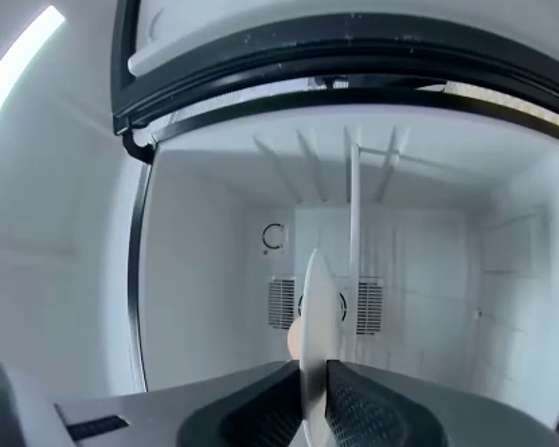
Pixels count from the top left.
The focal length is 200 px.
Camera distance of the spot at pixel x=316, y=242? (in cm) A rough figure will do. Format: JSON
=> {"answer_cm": 34}
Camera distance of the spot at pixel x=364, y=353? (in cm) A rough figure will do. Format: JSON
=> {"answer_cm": 27}
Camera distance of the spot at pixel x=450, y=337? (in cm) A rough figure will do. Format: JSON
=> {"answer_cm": 22}
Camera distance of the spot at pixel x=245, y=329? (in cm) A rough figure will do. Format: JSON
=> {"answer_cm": 32}
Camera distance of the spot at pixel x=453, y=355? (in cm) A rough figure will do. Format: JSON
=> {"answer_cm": 21}
